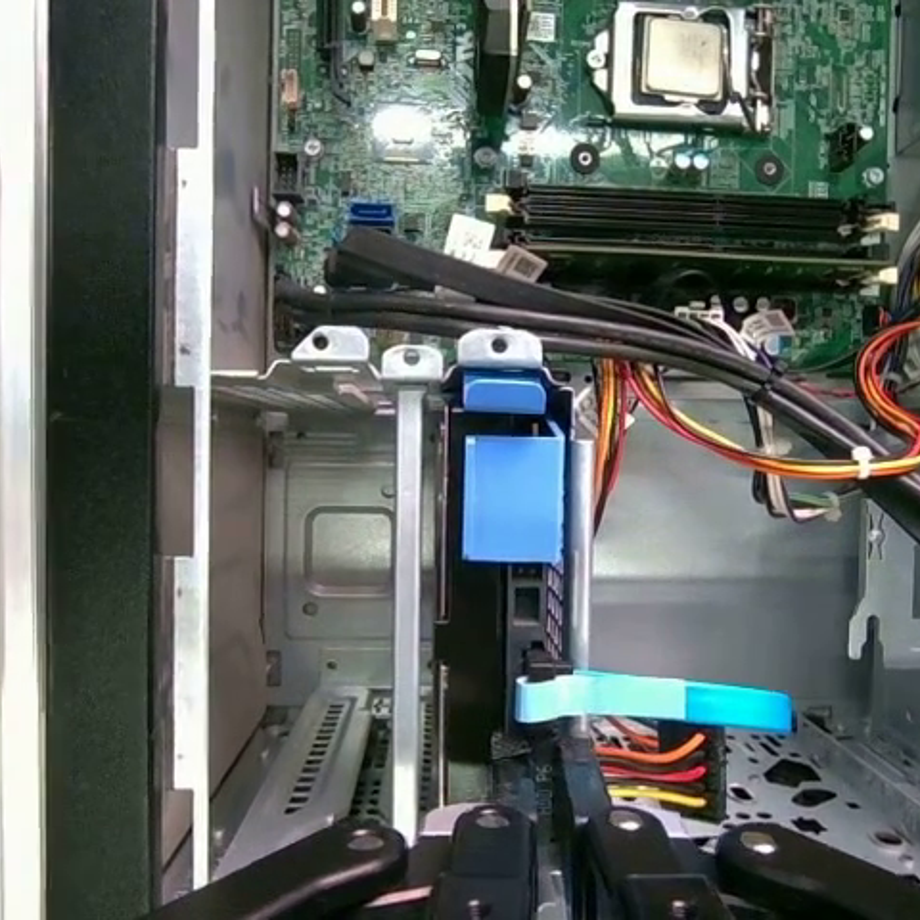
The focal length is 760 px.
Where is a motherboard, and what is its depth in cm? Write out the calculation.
Position in the image: (681, 154)
Edges: (273, 183), (886, 183)
Apparent size = 886 - 273 = 613 px
Physical size ≈ 24.4 cm
Distance from the camera = focal length * physical size / apparent size = 760 * 24.4 / 613 = 30.3 cm
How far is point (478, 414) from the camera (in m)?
0.16
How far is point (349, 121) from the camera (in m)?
0.29
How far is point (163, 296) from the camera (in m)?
0.14
